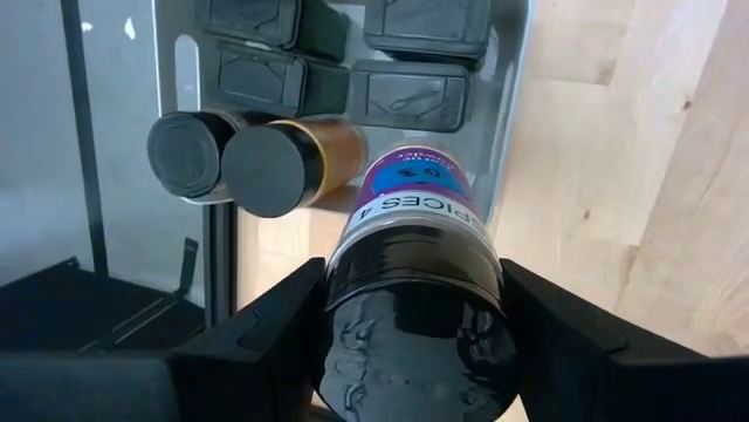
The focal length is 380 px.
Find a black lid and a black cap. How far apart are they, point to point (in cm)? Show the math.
Black lid: pixel (272, 163), depth: about 17.4 cm
Black cap: pixel (189, 136), depth: about 18.4 cm
Difference across the image: about 4.6 cm
Depth difference = 18.4 - 17.4 = 1.0 cm
Distance = sqrt(difference across the image^2 + depth difference^2) = sqrt(4.6^2 + 1.0^2) = 4.7 cm
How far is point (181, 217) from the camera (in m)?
1.36
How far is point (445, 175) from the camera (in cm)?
11.8
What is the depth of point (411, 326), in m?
0.07
